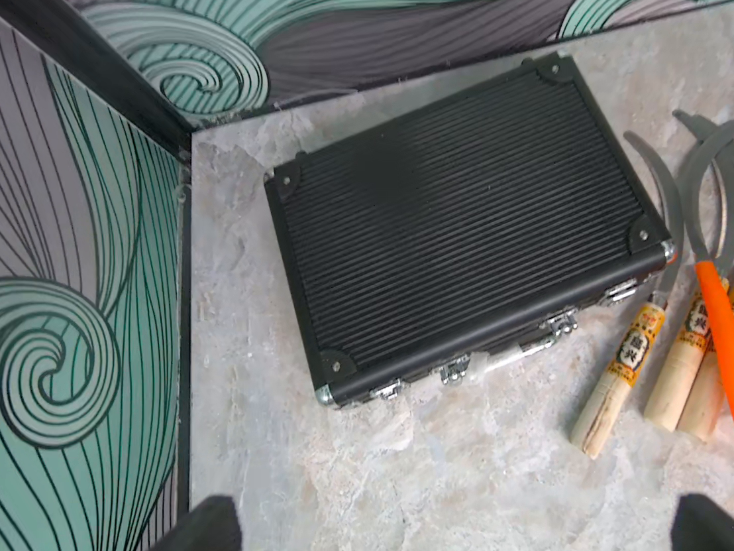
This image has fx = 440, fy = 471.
The surface at (397, 460) is at a depth of 38cm.
Checking the surface at (513, 34) against the surface at (455, 166), the one with less depth is the surface at (455, 166).
The 3D distance between the surface at (388, 287) and the surface at (397, 460) comes to 14cm.
